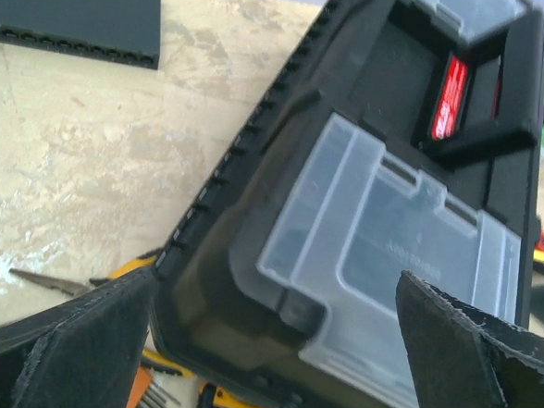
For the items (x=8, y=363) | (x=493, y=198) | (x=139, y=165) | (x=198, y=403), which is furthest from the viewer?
(x=139, y=165)

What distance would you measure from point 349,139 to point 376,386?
0.407 ft

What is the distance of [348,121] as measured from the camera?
0.224 meters

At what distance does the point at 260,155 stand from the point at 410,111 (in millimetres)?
109

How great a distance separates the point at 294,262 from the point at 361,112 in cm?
10.4

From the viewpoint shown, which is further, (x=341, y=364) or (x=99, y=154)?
(x=99, y=154)

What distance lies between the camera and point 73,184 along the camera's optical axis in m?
0.364

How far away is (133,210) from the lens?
373mm

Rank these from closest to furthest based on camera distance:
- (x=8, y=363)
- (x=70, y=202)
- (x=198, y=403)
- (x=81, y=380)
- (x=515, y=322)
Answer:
1. (x=8, y=363)
2. (x=81, y=380)
3. (x=515, y=322)
4. (x=198, y=403)
5. (x=70, y=202)

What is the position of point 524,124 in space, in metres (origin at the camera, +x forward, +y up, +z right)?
(0.201, 0.041, 0.130)

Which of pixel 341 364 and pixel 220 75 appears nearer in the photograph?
pixel 341 364

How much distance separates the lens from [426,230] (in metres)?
0.213

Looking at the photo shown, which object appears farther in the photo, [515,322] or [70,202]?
[70,202]

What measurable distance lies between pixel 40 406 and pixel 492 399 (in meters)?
0.090

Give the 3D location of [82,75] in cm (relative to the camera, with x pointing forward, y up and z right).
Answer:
(41.1, 12.9, -19.0)

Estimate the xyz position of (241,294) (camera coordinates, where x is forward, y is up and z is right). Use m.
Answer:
(0.166, -0.037, -0.013)

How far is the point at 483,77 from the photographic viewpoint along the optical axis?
28.7 centimetres

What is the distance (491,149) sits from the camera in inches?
8.54

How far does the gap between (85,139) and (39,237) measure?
0.332 feet

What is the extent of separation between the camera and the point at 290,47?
0.535 metres

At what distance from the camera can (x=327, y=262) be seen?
0.602ft

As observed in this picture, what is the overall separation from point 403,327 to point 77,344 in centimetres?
10.0

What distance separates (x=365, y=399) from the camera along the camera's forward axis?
20.4cm
